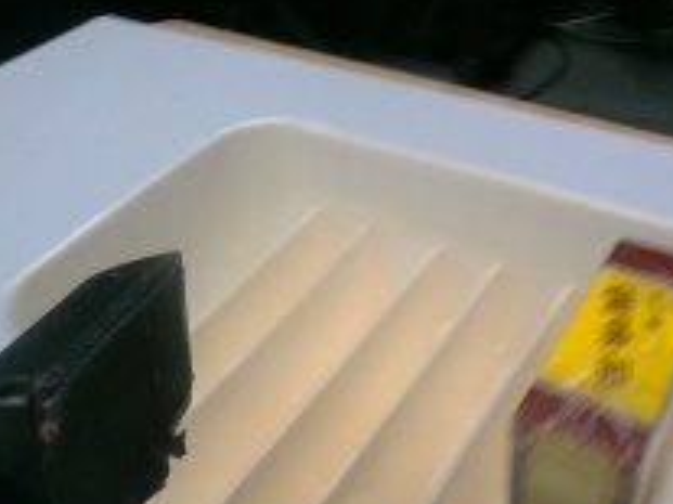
In this picture, how far from the camera is the spot at pixel (421, 30)? I need it in metres. Answer: 1.62 m
Check whether the distance from the camera to the spot at pixel (8, 17) is below 0.9 m. Return a boolean. Answer: false
Camera distance of the spot at pixel (203, 167)? I need it in metres. Answer: 0.27 m
i need the depth for the spot at pixel (573, 27)
I need it in metres. Answer: 1.97 m
How far is the spot at pixel (34, 141) from me, looking through this camera? I need it in metres. Answer: 0.49 m
